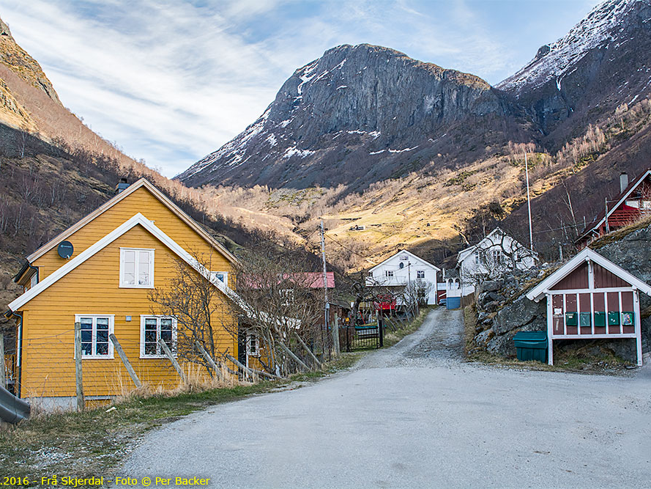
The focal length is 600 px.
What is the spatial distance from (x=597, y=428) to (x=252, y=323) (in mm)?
11450

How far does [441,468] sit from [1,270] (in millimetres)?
56635

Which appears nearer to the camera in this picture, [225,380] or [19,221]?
[225,380]

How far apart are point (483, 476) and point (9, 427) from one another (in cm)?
735

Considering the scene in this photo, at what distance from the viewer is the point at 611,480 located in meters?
6.99

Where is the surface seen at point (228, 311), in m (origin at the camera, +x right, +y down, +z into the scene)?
(-3.37, 2.32, 21.12)

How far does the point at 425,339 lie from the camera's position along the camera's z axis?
34.9m

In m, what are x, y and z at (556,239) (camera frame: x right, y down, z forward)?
(26.55, -0.58, 68.98)

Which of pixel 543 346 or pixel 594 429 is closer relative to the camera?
pixel 594 429

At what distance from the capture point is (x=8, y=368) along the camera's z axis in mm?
26336

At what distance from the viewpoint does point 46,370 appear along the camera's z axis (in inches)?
849

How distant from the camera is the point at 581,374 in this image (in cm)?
1899

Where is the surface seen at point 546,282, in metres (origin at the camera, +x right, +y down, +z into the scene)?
(7.69, 1.33, 20.92)

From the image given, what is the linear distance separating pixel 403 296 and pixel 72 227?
3834 centimetres

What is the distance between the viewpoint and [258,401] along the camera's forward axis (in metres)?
13.2

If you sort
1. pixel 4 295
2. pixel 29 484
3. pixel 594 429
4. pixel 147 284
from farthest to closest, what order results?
pixel 4 295 > pixel 147 284 > pixel 594 429 > pixel 29 484

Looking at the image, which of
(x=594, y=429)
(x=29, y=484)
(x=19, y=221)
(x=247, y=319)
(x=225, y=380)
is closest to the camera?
(x=29, y=484)

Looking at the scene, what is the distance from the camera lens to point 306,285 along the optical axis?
69.4 ft

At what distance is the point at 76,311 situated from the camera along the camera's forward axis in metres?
22.1

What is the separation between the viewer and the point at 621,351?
20.3m

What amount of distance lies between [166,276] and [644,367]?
670 inches

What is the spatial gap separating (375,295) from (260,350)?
2966 centimetres

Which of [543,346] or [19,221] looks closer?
[543,346]
